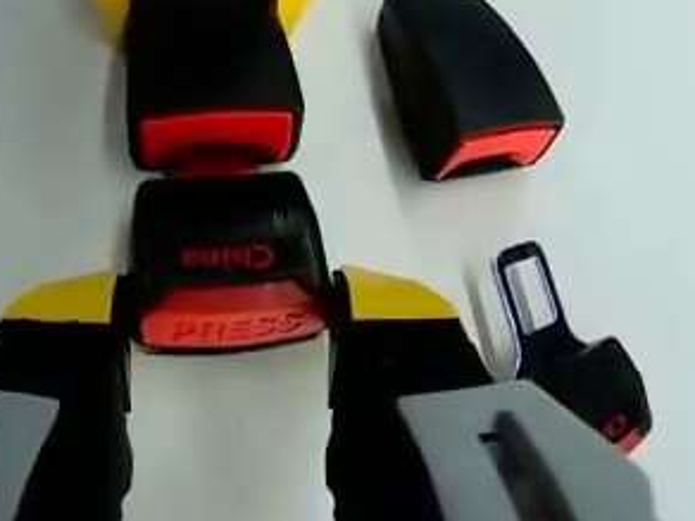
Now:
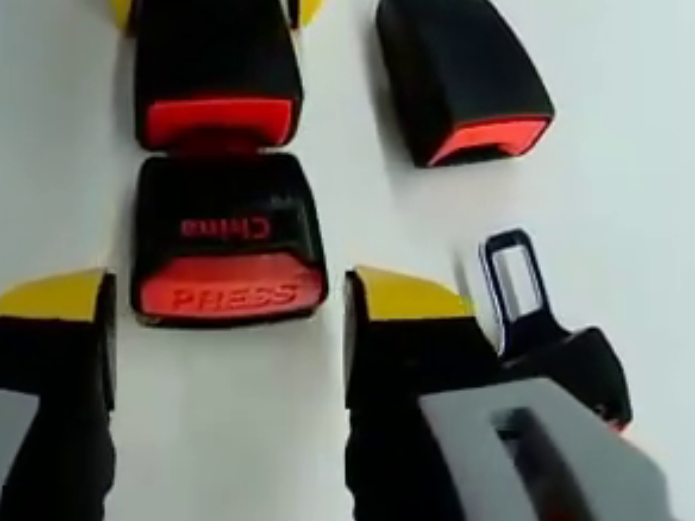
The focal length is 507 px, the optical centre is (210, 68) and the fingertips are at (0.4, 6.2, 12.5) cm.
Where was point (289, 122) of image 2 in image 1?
[289, 137]
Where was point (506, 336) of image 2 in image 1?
[521, 350]
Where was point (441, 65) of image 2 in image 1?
[446, 75]
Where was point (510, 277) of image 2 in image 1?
[524, 290]
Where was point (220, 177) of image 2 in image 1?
[219, 201]
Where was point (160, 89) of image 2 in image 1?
[154, 107]
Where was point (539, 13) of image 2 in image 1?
[542, 19]
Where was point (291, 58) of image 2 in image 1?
[290, 71]
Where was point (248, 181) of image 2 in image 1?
[249, 205]
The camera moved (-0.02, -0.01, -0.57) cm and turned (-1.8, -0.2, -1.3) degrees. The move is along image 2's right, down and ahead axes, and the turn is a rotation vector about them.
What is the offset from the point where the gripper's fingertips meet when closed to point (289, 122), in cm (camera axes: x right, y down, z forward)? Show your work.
Match in image 1: (289, 137)
Lens distortion: small
Without the rotation = (289, 137) rotated by (1.8, 0.2, 1.3) degrees = (289, 123)
Disparity in y = 123 - 122 = 1 px, too small to triangulate
Depth ~ 15.5 cm
Right of the camera = (x - centre x) * depth / focal length = (289 - 210) * 15.5 / 507 = 2.4 cm
Down from the camera = (y - centre y) * depth / focal length = (122 - 68) * 15.5 / 507 = 1.7 cm
From the fingertips = (right, down, depth) - fingertips = (2.4, 1.7, 15.5) - (0.4, 6.2, 12.5) = (2.0, -4.5, 3.0) cm
Would closing now pinch that exact spot? no
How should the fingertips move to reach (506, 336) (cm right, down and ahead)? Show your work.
Match in image 1: (521, 350)
Lens distortion: too large to triangulate
Depth ~ 12.1 cm
Right of the camera ~ 9.1 cm
Down from the camera ~ 8.3 cm
From the fingertips = (right, down, depth) - fingertips = (9.1, 8.3, 12.1) - (0.4, 6.2, 12.5) = (8.7, 2.1, -0.4) cm
Would closing now pinch that exact spot? no
